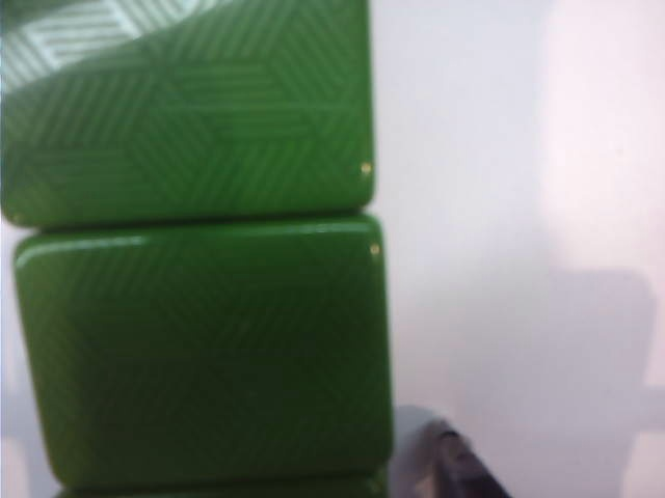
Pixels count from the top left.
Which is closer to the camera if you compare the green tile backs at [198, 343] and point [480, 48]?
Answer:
The green tile backs at [198, 343]
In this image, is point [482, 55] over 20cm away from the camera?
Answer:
Nope
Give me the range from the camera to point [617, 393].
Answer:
10.7cm
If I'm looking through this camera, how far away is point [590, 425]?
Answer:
10.8cm
